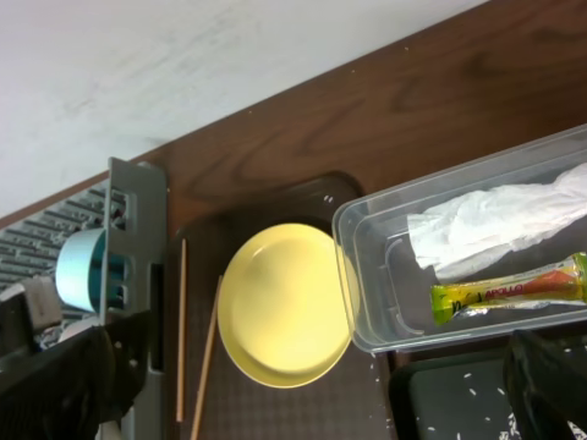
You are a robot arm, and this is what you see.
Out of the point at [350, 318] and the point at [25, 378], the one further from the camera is the point at [350, 318].
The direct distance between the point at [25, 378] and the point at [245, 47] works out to 0.489 meters.
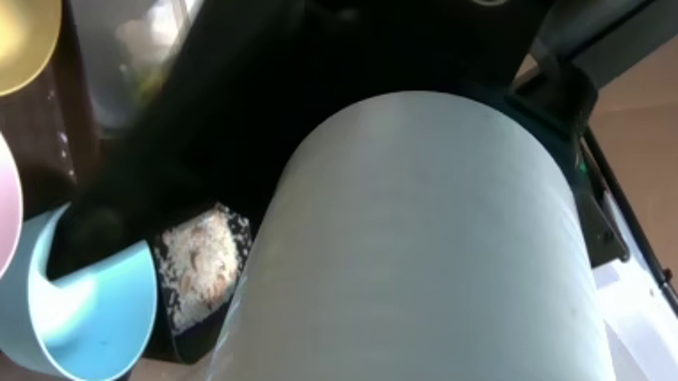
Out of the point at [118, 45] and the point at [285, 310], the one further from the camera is the point at [118, 45].
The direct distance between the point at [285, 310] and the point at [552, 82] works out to 0.156 meters.
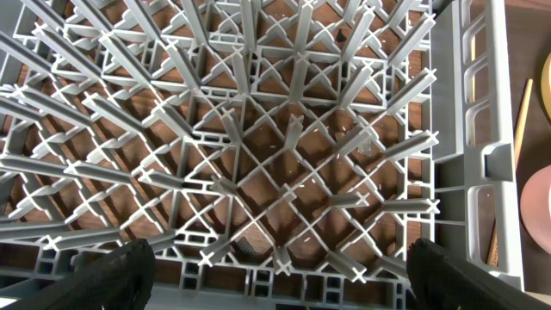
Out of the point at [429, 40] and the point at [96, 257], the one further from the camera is the point at [429, 40].
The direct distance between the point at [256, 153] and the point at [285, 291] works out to 0.138 meters.
